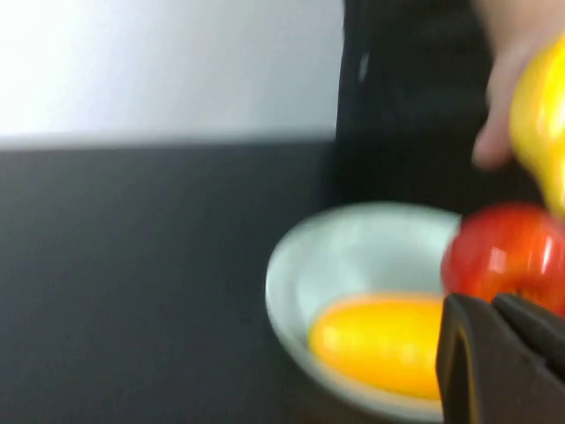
Looking at pixel (178, 259) and the apple seen at (503, 256), the one further back is pixel (178, 259).
Looking at pixel (206, 171) and pixel (396, 307), the one further back is pixel (206, 171).
Looking at pixel (227, 195) and pixel (81, 317), the one further back is pixel (227, 195).
In the real scene, the apple seen at (503, 256) and pixel (81, 317) are separated by 245 mm, point to point.
The range from the camera to pixel (237, 375) is 289 mm.
